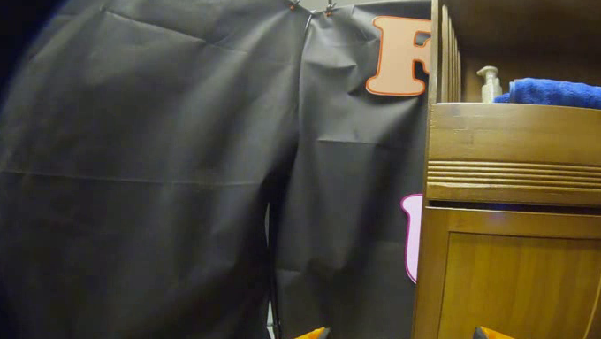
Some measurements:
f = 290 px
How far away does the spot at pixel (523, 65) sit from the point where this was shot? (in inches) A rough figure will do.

~22 in

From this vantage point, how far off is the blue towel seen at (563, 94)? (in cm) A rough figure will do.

~24 cm

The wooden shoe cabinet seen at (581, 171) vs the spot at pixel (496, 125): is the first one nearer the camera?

yes

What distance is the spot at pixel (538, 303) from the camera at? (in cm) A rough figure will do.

~21 cm

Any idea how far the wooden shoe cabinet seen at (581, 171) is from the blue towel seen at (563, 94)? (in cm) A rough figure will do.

~13 cm

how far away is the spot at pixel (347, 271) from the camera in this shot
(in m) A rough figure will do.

~0.68 m

